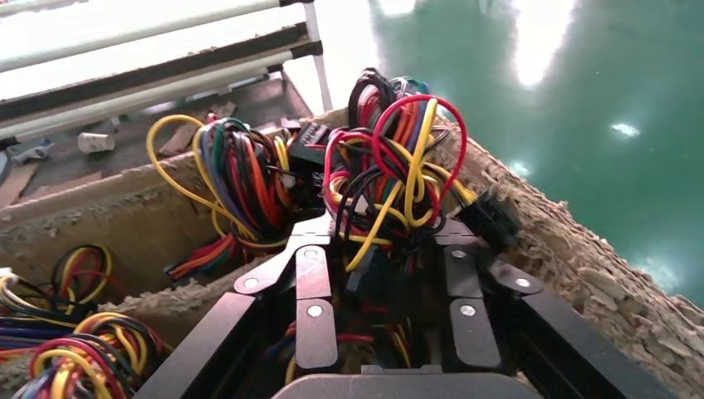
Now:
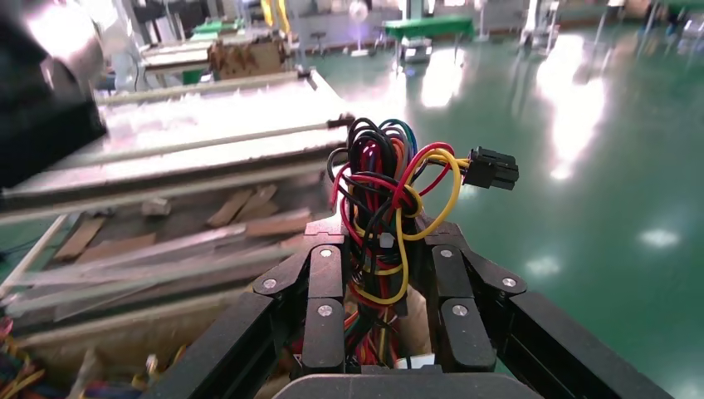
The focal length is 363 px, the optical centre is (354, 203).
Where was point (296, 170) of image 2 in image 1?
[249, 67]
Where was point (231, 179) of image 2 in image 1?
[170, 83]
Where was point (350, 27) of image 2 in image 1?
out of view
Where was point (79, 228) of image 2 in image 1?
[7, 178]
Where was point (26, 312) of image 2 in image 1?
out of view
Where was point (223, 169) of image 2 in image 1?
[158, 71]
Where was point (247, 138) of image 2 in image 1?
[182, 28]
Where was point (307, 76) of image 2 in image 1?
out of view
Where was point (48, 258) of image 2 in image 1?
out of view
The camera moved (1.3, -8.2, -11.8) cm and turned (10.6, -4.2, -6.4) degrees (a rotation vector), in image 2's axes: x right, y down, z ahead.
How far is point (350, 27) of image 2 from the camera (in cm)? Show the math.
Match in image 1: out of view, so can't triangulate
Depth by eye ≈ 583.7 cm
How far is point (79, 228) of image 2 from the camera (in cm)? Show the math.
Match in image 1: (7, 178)
Lens distortion: small
Corrected for the turn = (7, 178) rotated by (-10.6, 4.2, 6.4) degrees = (57, 210)
Disparity in x = 57 − 79 = -22 px
Pixels from centre = 57 − 354 = -297 px
Depth = (focal length × move right − pixels from centre × move ahead) ÷ disparity = (363 × 1.3 − (-297) × (-11.8)) ÷ (-22) = (471.9 − 3504.6) ÷ (-22) = -3032.7 ÷ (-22) = 137.8 cm
